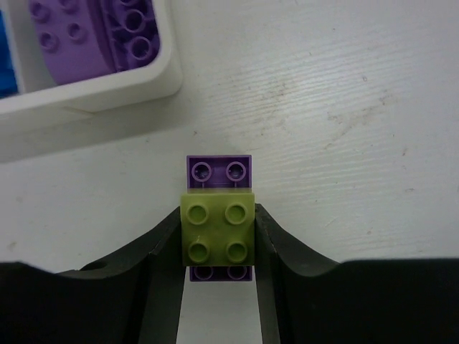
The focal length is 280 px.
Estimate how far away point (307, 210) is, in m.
0.184
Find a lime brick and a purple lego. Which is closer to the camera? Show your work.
Lime brick: at (217, 218), depth ≈ 11.9 cm
Purple lego: at (69, 25), depth ≈ 14.2 cm
Depths: 11.9 < 14.2
Closer: lime brick
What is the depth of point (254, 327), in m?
0.191
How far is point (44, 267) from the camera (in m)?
0.202
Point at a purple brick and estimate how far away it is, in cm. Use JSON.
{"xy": [130, 21], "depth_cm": 16.2}
